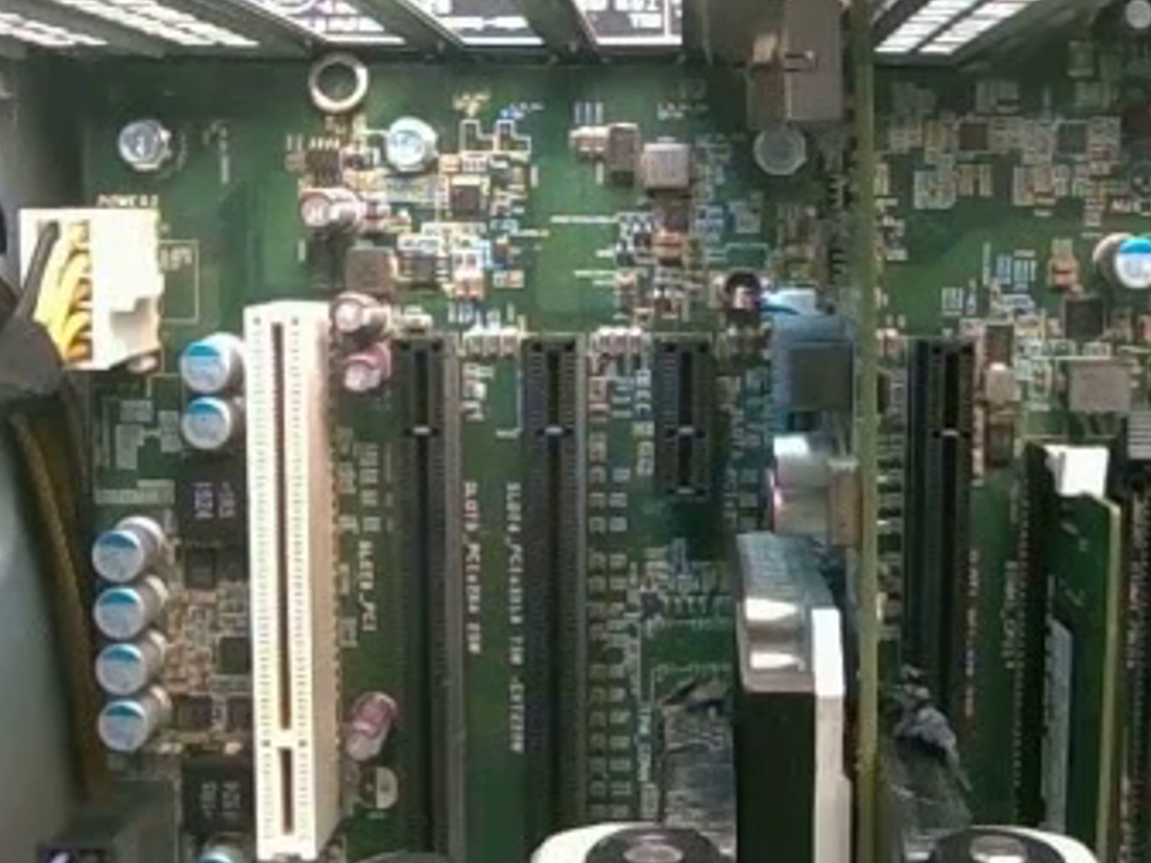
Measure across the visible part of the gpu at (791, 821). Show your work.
Physical size ≈ 1.1 cm
Opposite edges: (738, 821), (847, 821)
Apparent size = 847 − 738 = 109 px
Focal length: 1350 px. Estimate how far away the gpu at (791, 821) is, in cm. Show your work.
Depth = focal length × physical size / apparent size = 1350 × 1.1 / 109 = 13.6 cm
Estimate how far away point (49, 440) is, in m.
0.206
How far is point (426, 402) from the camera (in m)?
0.212
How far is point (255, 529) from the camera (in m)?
0.206
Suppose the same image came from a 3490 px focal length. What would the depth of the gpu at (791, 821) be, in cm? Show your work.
Depth = focal length × physical size / apparent size = 3490 × 1.1 / 109 = 35.2 cm
